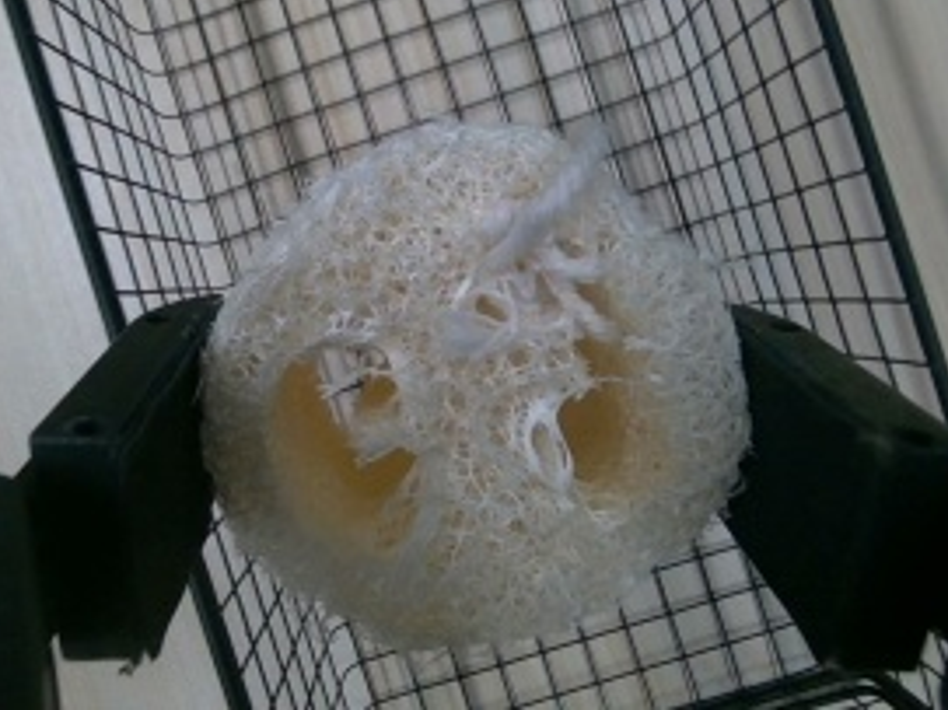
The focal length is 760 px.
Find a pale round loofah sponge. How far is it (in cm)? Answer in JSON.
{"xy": [480, 424], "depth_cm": 7.1}
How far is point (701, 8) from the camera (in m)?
0.21
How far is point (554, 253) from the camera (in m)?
0.07
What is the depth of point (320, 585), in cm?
7.6
